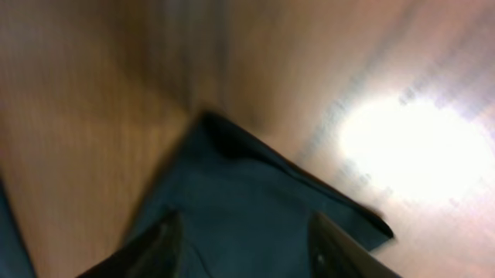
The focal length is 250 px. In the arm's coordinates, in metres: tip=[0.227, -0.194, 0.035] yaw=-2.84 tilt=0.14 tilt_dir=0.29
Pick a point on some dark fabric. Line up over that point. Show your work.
Dark fabric: at (19, 266)
Spot straight below the gripper: (257, 165)
Offset right in the image ≈ -0.212 m
Offset up in the image ≈ -0.128 m
Image right, in the arm's axes = (cos(yaw), sin(yaw)) = (cos(-2.84), sin(-2.84)) = (-0.955, -0.297)
Image up, in the arm's axes = (-sin(yaw), cos(yaw)) = (0.297, -0.955)
Move = offset right × image right + offset up × image up = -0.212 × (-0.955, -0.297) + (-0.128) × (0.297, -0.955) = (0.164, 0.185) m
Goal = tip + move = (0.227, -0.194) + (0.164, 0.185) = (0.391, -0.009) m
Length of the move = √(0.164² + 0.185²) = 0.247 m
Lined up before the move (within 0.02 m)? 0.247 ≥ 0.02, so no
